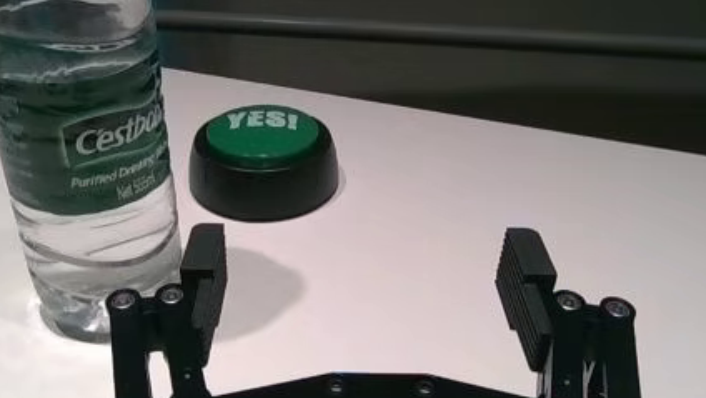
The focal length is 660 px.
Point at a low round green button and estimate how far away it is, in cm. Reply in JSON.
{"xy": [268, 159], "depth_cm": 34.4}
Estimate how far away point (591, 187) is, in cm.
37.1
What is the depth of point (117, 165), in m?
0.231
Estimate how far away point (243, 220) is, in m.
0.353
